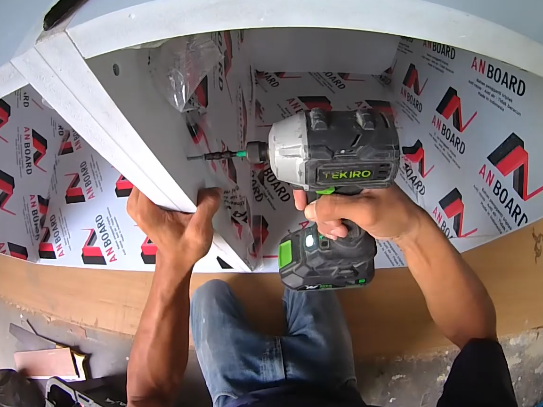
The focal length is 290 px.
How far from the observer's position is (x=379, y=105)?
89.1cm

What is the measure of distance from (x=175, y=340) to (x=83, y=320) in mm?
707

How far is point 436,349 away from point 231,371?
2.193ft

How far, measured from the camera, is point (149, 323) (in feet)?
1.034

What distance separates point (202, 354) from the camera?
0.573 metres

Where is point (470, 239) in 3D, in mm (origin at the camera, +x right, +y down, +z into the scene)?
(433, 72, 523)

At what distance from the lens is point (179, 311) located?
0.324 meters

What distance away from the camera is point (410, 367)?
2.418 feet

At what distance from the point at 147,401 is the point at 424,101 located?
905 millimetres

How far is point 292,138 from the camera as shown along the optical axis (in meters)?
0.209

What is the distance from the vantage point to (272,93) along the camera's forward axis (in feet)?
3.091

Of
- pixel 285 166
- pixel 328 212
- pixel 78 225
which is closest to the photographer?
pixel 285 166

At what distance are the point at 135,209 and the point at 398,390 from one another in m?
0.902

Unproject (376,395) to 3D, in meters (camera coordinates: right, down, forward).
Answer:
(0.327, 0.581, 0.708)

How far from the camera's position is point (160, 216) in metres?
0.262

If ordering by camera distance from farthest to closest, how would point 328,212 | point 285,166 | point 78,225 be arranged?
point 78,225 > point 328,212 > point 285,166

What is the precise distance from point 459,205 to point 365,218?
48.0cm

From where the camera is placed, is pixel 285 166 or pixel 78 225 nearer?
pixel 285 166

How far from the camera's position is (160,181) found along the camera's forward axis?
0.212 m

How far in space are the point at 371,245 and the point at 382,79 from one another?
85.7 centimetres

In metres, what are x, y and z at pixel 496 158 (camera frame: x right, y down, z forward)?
(0.423, -0.092, 0.424)
